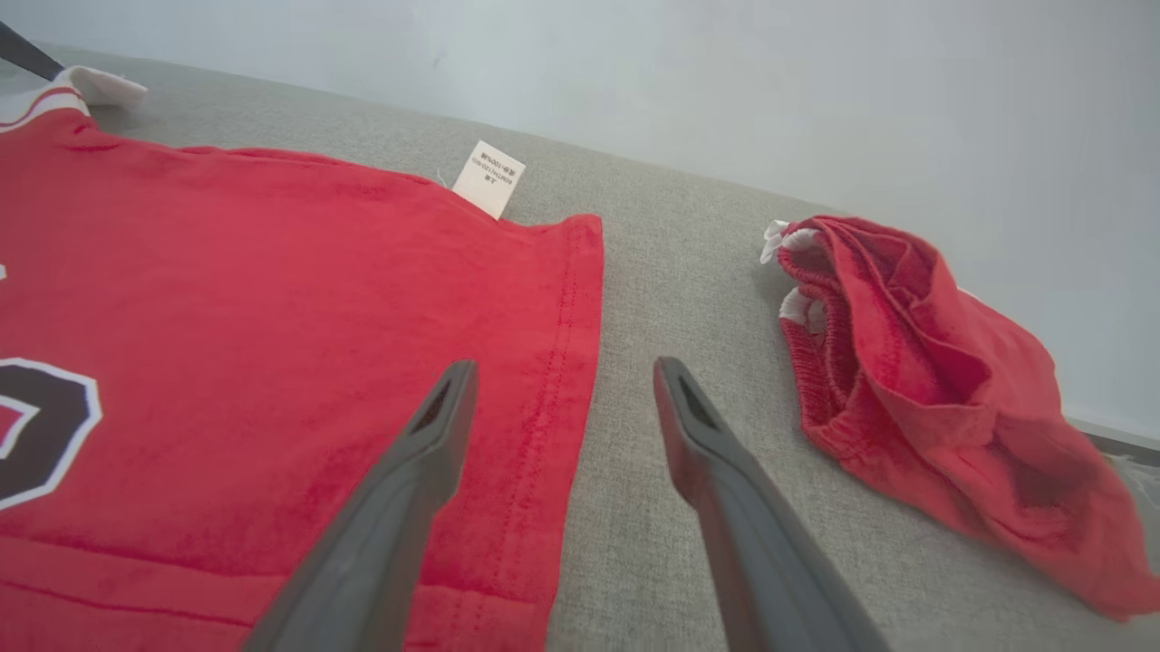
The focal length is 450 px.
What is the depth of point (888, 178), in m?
0.46
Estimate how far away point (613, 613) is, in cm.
12.1
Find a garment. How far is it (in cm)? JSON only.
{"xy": [251, 291], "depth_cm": 16.5}
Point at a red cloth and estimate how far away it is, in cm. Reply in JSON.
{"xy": [928, 392], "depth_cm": 13.7}
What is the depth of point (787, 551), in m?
0.06
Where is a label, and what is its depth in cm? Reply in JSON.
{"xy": [485, 184], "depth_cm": 22.1}
